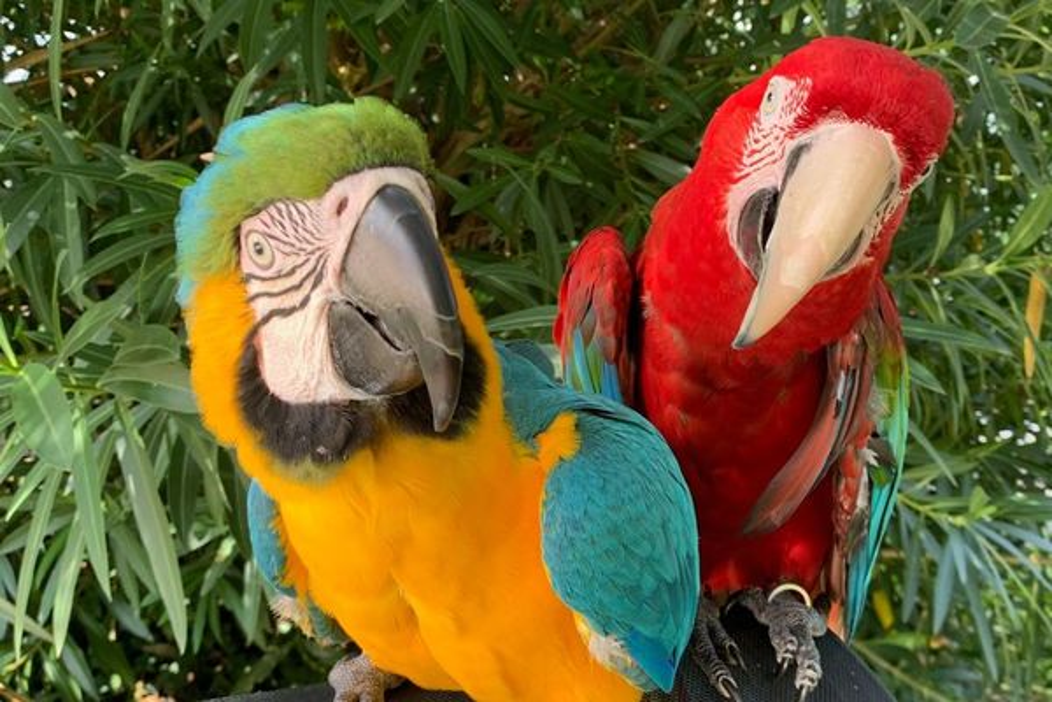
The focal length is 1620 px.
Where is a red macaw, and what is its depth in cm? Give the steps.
Position in the image: (775, 332)
Edge pixels: (733, 695), (802, 48)
Size in pixels = sqrt((802 - 733)^2 + (695 - 48)^2) = 651 px
Actual size ≈ 38.0 cm
Depth = focal length * actual size / size in pixels = 1620 * 38.0 / 651 = 94.6 cm
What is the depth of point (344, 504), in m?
0.739
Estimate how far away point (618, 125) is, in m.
1.269
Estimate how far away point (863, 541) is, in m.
1.008
